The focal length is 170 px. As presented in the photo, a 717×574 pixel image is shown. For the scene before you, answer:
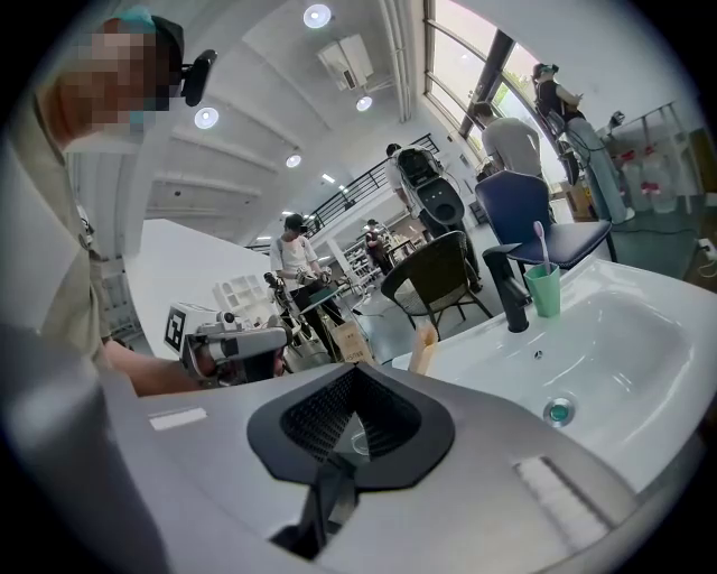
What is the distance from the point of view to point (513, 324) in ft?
0.871

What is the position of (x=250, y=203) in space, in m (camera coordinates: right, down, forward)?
(-4.542, -3.225, 5.970)

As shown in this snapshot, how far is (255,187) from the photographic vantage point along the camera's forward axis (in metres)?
5.588

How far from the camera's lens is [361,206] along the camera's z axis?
5.676m

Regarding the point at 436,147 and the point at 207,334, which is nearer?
the point at 207,334

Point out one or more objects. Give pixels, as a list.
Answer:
- green cup (545,289)

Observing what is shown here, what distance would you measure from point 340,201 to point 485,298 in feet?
20.125

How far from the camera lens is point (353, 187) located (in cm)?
566.6

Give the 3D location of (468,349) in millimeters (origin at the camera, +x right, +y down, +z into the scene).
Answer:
(235, 147, 315)

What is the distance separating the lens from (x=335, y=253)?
629.1 cm

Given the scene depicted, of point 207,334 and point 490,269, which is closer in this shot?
point 207,334

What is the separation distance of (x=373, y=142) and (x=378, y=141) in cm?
15.9

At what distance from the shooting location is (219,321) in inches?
8.16

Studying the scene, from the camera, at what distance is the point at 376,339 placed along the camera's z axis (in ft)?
5.790

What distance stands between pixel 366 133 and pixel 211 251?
5860 mm

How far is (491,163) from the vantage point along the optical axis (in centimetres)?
270.8

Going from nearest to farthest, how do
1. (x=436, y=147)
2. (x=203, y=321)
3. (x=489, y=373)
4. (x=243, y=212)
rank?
(x=203, y=321)
(x=489, y=373)
(x=436, y=147)
(x=243, y=212)

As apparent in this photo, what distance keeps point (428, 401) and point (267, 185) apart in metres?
7.840
